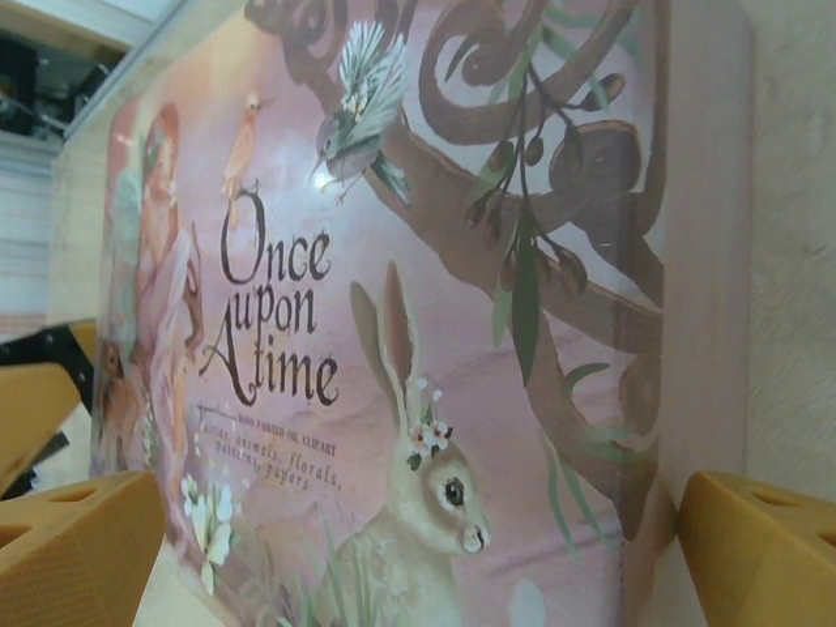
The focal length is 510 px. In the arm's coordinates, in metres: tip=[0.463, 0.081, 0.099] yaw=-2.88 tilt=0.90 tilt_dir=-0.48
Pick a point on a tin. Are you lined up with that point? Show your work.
Tin: at (430, 261)
Going straight down, the gripper lands at: (433, 503)
Error right in the picture: about 0.001 m
Error up in the picture: about 0.045 m
Picture right, in the arm's axes = (cos(yaw), sin(yaw)) = (cos(-2.88), sin(-2.88)) = (-0.966, -0.259)
Picture up, in the arm's axes = (-sin(yaw), cos(yaw)) = (0.259, -0.966)
Move = error right * picture right + error up * picture up = 0.001 * (-0.966, -0.259) + 0.045 * (0.259, -0.966) = (0.011, -0.044) m
Goal = tip + move = (0.463, 0.081) + (0.011, -0.044) = (0.474, 0.037) m
Distance to move = sqrt(0.011^2 + (-0.044)^2) = 0.045 m
Lined up (within 0.02 m)? 0.045 >= 0.02, so no
